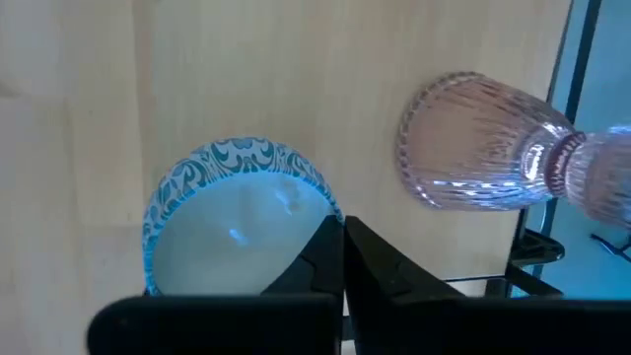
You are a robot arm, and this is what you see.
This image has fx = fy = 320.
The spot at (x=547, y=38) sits seven inches from the camera.
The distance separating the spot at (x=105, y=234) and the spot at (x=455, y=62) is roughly eleven inches.
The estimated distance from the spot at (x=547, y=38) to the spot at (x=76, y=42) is twelve inches.
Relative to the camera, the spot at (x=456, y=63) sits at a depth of six inches.
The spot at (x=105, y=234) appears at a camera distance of ten inches.
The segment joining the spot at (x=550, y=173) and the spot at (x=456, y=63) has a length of three inches.
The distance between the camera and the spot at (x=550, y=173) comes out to four inches.
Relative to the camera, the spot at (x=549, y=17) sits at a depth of six inches.
